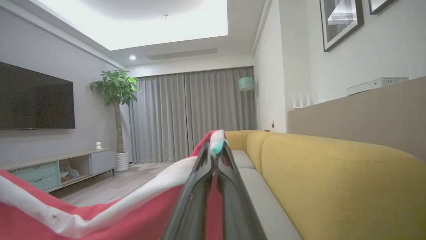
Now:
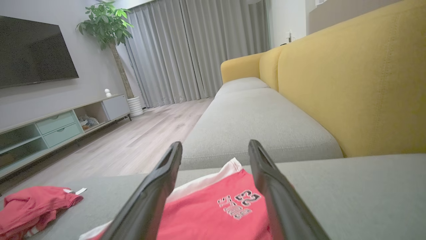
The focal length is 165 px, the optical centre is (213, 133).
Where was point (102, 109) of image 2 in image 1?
[88, 162]
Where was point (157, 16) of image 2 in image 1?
[163, 87]
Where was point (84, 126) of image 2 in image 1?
[62, 178]
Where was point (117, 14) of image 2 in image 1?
[128, 80]
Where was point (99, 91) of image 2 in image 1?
[91, 142]
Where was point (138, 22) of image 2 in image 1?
[145, 89]
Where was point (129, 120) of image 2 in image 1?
[112, 175]
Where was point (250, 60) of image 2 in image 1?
[239, 135]
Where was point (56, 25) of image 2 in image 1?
[70, 82]
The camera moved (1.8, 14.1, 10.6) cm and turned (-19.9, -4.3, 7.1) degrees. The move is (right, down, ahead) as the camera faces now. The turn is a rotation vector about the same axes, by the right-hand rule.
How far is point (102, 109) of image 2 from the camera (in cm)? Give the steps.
In image 1: (88, 162)
Lens distortion: small
Corrected for the turn = (88, 162) rotated by (19.9, 4.3, -7.1) degrees = (109, 118)
Shift in y = 118 − 109 = 9 px, too small to triangulate
Estimated depth ≈ 247.4 cm
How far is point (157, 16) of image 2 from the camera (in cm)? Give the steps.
In image 1: (163, 87)
Lens distortion: small
Corrected for the turn = (163, 87) rotated by (19.9, 4.3, -7.1) degrees = (159, 25)
Shift in y = 25 − 16 = 9 px, too small to triangulate
Estimated depth ≈ 327.4 cm
